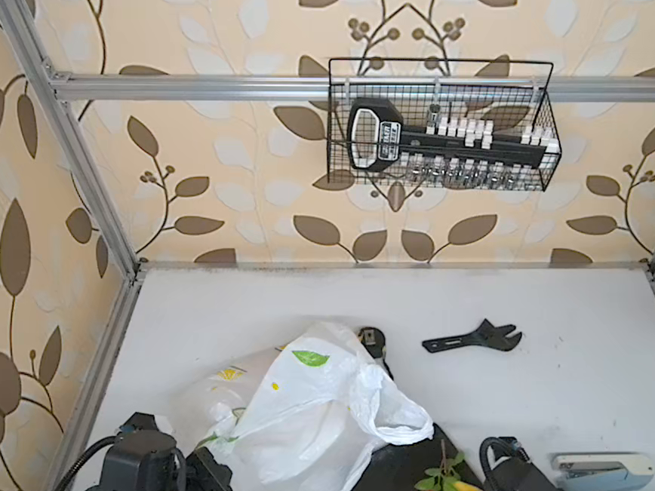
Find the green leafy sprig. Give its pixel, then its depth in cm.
(444, 477), 85.8 cm
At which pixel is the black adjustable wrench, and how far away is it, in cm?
(503, 338), 109.5 cm
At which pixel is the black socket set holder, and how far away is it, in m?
(379, 135), 0.855 m
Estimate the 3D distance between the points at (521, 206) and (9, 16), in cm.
94.1
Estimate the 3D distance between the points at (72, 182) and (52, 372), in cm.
36.4
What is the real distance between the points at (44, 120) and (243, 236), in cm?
41.4
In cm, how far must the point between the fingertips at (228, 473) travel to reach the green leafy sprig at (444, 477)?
33.3
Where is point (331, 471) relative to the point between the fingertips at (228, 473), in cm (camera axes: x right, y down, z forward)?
12.6, 4.3, 16.6
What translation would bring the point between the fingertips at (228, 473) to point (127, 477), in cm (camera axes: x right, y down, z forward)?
-3.8, -5.6, -22.1
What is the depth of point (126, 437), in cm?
52.7
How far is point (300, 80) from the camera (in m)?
0.936
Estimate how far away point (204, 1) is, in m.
0.854
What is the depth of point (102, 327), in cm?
119.4
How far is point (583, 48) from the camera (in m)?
0.898
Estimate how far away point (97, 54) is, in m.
0.913
